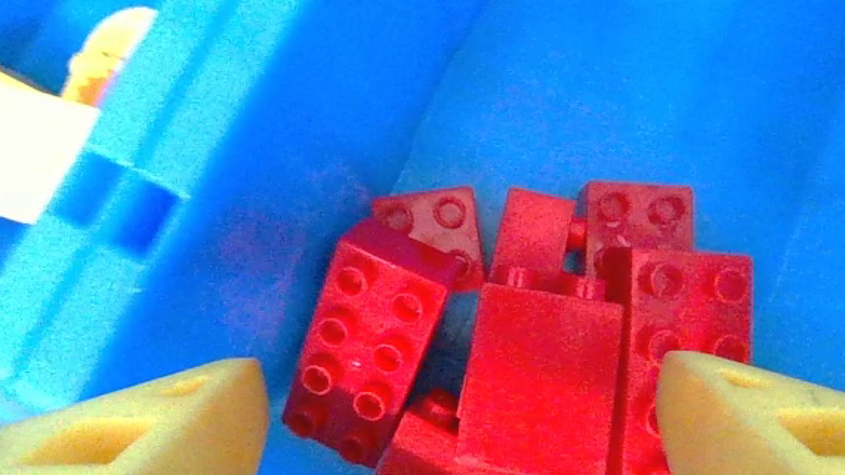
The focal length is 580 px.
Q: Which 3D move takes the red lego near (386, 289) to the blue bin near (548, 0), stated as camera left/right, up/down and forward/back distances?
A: 2.0 inches right; 3.6 inches up; 2.2 inches forward
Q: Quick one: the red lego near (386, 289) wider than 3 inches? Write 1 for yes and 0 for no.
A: 0
